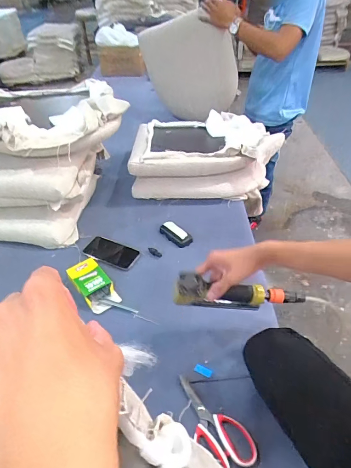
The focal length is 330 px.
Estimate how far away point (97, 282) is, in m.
0.84
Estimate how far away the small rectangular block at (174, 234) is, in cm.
99.8
